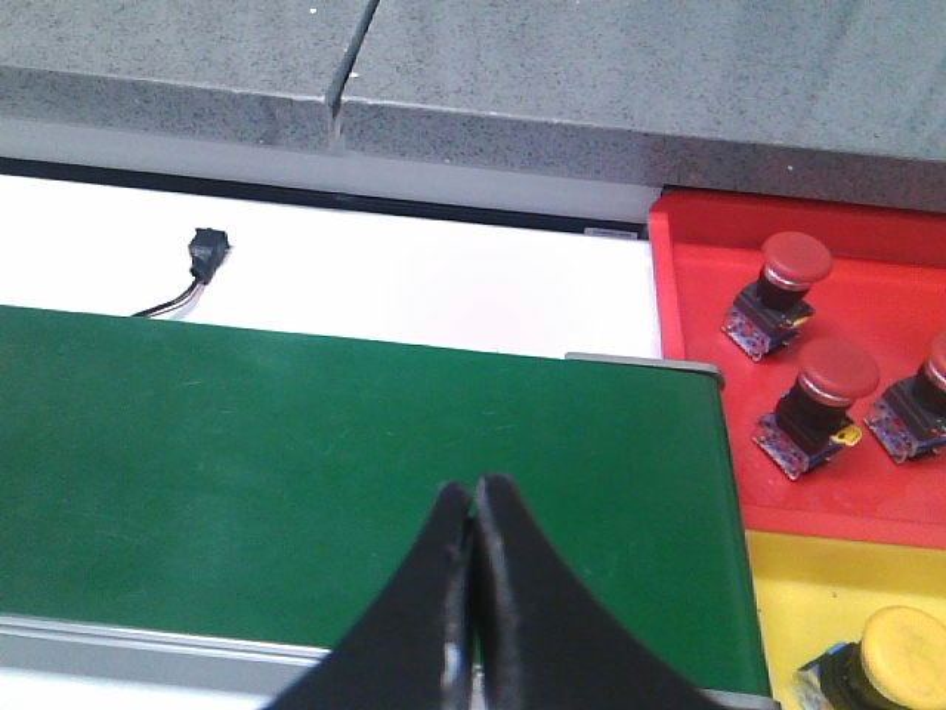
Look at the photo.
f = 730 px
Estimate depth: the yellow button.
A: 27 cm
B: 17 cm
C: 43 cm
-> A: 27 cm
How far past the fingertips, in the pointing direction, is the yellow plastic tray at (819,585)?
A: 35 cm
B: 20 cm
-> B: 20 cm
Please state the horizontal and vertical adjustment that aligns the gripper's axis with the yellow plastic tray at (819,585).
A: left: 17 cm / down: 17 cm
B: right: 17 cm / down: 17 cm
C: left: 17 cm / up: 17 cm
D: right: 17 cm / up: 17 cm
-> B: right: 17 cm / down: 17 cm
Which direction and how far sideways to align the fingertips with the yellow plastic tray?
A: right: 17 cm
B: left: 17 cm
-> A: right: 17 cm
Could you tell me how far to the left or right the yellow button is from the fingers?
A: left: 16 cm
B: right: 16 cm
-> B: right: 16 cm
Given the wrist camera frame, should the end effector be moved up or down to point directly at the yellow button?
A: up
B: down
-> B: down
